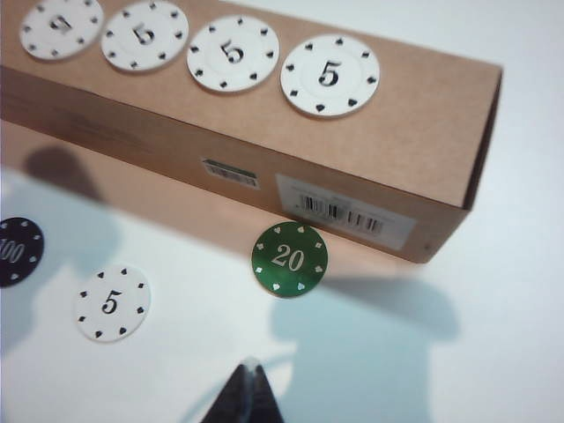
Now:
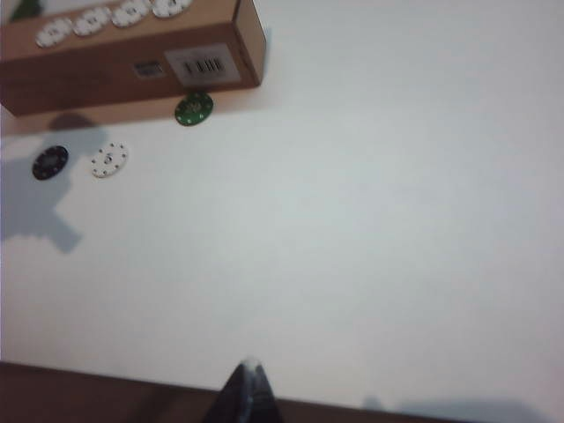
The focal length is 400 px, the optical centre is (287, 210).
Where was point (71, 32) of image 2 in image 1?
[96, 42]
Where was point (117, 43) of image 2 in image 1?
[186, 127]
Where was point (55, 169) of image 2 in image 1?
[15, 275]
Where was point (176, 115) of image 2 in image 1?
[255, 258]
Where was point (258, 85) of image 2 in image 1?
[424, 262]
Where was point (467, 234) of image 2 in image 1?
out of view
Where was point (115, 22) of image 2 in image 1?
[192, 64]
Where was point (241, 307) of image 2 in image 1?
out of view
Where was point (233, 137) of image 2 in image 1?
[352, 369]
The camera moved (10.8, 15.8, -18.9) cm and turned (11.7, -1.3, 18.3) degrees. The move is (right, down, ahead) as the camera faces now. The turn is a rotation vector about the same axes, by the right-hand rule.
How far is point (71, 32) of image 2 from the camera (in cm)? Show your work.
Match in image 1: (96, 42)
Lens distortion: small
Corrected for the turn = (96, 42) rotated by (-11.7, 1.3, -18.3) degrees = (87, 193)
Disparity in y = 193 - 32 = 161 px
Pixels from centre = 193 - 210 = -17 px
Depth = (focal length * move down - pixels from centre * move ahead) / disparity = (400 * 15.8 - (-17) * (-18.9)) / 161 = (6320 - 321.3) / 161 = 5998.7 / 161 = 37.3 cm
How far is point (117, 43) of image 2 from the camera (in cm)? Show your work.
Match in image 1: (186, 127)
Lens distortion: small
Corrected for the turn = (186, 127) rotated by (-11.7, 1.3, -18.3) degrees = (189, 242)
Disparity in y = 242 - 43 = 199 px
Pixels from centre = 242 - 210 = 32 px
Depth = (focal length * move down - pixels from centre * move ahead) / disparity = (400 * 15.8 - 32 * (-18.9)) / 199 = (6320 - (-604.8)) / 199 = 6924.8 / 199 = 34.8 cm
